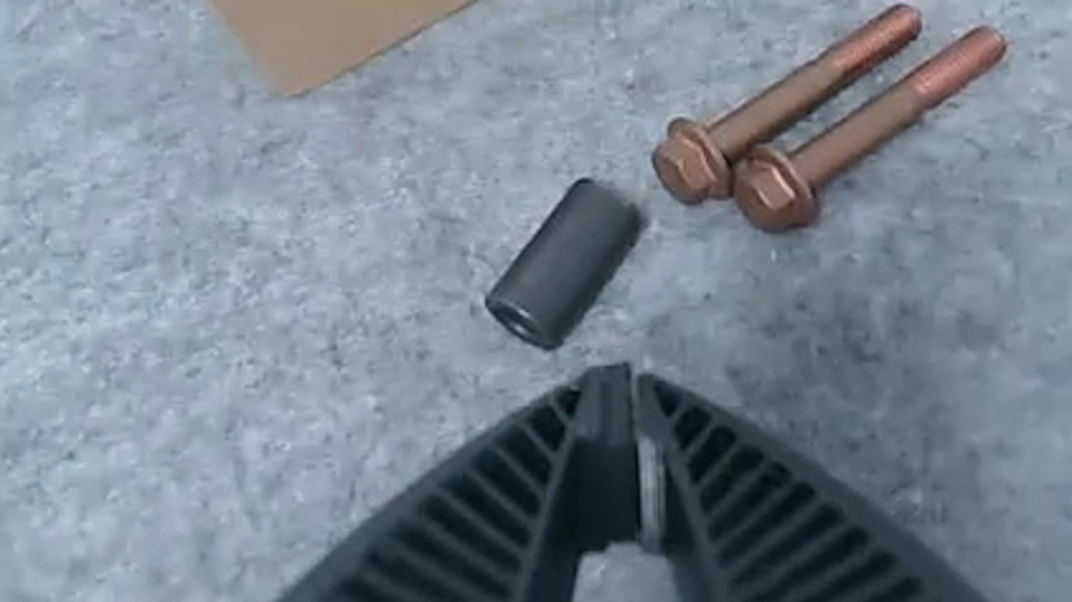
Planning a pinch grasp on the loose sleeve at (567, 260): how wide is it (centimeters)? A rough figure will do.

2 cm

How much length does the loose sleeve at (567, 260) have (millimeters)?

37 mm

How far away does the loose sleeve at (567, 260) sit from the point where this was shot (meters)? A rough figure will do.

0.24 m

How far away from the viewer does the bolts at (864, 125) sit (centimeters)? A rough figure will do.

25 cm

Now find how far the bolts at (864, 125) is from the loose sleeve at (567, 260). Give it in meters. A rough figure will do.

0.07 m

